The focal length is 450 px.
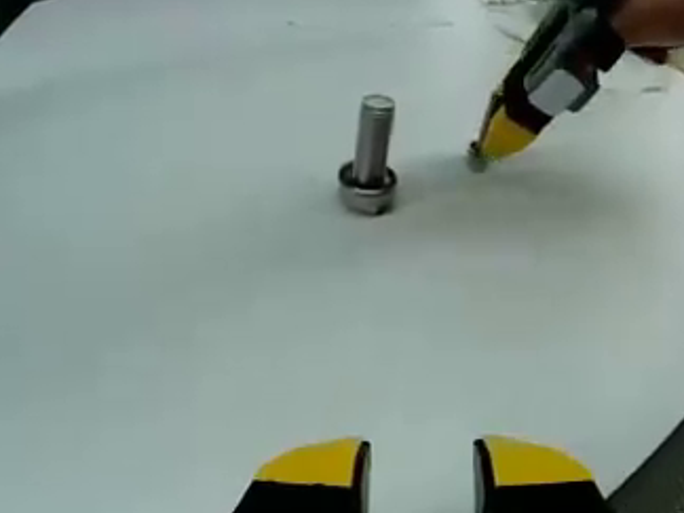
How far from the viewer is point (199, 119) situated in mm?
341

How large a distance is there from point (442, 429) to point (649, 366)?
12.5 cm

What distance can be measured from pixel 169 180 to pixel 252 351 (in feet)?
0.477

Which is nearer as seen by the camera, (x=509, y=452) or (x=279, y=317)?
(x=509, y=452)

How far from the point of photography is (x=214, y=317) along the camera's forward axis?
210 millimetres

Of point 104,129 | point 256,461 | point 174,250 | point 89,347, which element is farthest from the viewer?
point 104,129

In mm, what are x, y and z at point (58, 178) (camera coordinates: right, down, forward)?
(-213, -54, 280)

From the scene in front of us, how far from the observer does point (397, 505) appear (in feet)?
0.496

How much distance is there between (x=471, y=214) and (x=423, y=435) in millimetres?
153

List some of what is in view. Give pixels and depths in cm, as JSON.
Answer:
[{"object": "table", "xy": [136, 364], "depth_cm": 18.7}, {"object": "stud", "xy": [374, 155], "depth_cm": 24.7}]

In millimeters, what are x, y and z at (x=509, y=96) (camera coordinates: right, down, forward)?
(104, -103, 257)

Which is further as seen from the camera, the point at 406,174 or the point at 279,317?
the point at 406,174

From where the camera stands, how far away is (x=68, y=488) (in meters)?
0.142

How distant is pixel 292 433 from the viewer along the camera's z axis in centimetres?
17.1

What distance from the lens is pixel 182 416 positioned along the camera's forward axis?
172 millimetres

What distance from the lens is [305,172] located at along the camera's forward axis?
0.297m

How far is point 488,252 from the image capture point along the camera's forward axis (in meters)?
0.251

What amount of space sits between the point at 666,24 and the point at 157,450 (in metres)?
0.318
